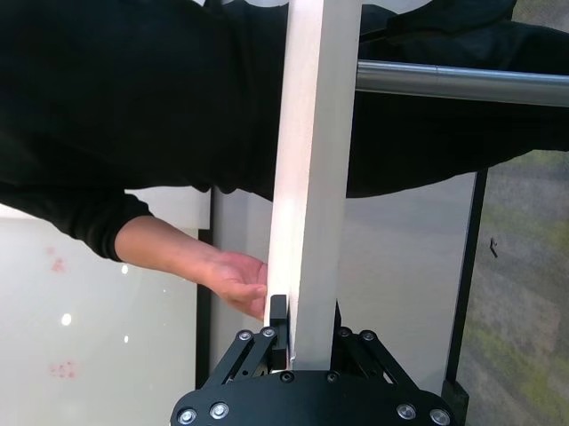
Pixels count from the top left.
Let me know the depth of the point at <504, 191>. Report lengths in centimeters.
116.1 centimeters
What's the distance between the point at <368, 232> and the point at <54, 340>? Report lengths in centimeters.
122.6 centimeters
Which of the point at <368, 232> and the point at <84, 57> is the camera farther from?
the point at <368, 232>
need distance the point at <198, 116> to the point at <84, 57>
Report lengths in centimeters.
16.1 centimeters
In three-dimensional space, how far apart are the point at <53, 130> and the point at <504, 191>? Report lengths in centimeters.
126.7 centimeters
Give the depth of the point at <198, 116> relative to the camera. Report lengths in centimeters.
52.1 centimeters
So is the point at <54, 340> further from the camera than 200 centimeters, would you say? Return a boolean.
false
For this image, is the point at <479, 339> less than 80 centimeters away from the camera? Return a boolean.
false
